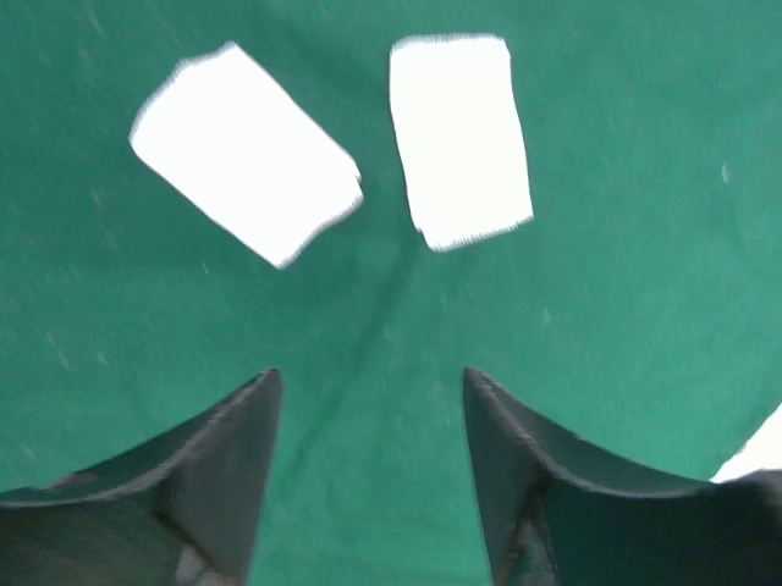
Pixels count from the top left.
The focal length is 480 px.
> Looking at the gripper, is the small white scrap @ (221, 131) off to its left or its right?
left
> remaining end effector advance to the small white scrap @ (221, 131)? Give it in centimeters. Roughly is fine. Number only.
7
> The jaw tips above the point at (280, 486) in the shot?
yes
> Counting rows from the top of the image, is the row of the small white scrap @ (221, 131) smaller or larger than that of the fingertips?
smaller
